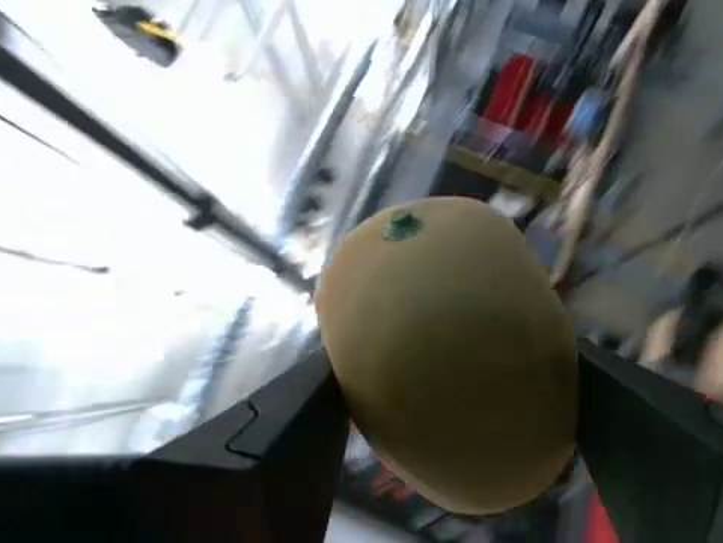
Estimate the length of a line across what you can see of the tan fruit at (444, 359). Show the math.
Physical size: about 4.2 cm
Endpoints: (345, 398), (565, 314)
Size in the image = sqrt((565 - 345)^2 + (398 - 314)^2) = 235 px
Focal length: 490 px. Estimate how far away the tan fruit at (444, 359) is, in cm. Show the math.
Distance from the camera = focal length * physical size / size in the image = 490 * 4.2 / 235 = 8.8 cm
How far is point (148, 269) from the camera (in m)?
3.039
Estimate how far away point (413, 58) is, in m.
5.147
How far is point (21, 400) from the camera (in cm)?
265.4
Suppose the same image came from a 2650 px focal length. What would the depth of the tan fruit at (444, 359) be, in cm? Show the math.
Distance from the camera = focal length * physical size / size in the image = 2650 * 4.2 / 235 = 47.4 cm
